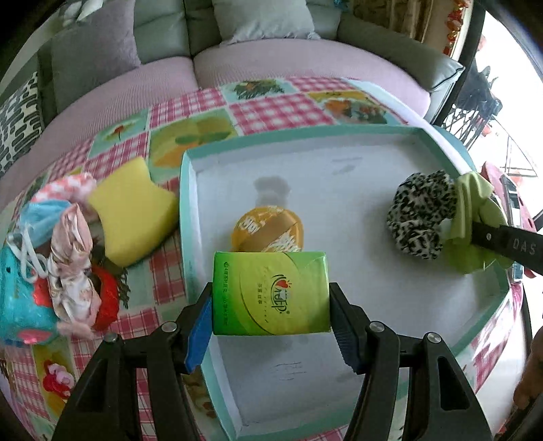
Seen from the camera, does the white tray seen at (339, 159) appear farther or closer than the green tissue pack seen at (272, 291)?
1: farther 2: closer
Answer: 1
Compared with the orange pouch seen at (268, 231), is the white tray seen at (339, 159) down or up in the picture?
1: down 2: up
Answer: 2
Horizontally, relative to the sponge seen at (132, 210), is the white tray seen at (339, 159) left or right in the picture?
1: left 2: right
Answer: 2
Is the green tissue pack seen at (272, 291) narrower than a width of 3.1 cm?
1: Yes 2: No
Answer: 2
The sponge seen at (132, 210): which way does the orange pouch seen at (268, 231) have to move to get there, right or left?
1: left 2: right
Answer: 1
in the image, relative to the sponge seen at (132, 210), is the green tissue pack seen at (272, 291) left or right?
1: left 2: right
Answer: 2
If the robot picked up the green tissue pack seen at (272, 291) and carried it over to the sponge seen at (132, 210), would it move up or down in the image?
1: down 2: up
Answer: 2
